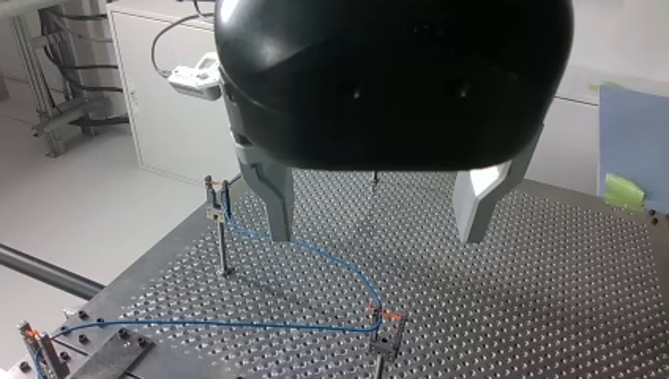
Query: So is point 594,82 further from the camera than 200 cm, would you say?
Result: Nope.
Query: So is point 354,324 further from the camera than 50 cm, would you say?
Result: Yep.
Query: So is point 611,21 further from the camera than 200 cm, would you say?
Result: Nope.
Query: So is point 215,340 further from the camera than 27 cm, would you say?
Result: Yep.
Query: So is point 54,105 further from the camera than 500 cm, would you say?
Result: Nope.
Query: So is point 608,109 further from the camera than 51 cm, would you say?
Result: Yep.
